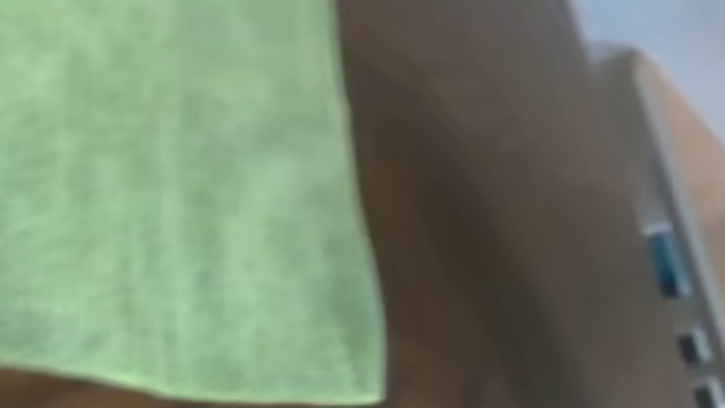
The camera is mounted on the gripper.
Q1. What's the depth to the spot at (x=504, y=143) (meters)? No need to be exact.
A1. 0.70 meters

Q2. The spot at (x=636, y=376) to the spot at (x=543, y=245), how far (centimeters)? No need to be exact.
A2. 19 centimeters

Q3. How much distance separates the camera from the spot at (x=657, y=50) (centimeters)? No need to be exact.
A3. 146 centimeters

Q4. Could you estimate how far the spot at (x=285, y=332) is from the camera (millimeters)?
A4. 370 millimeters

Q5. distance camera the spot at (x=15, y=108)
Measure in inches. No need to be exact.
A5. 11 inches

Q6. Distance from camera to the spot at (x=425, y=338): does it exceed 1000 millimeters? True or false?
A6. false

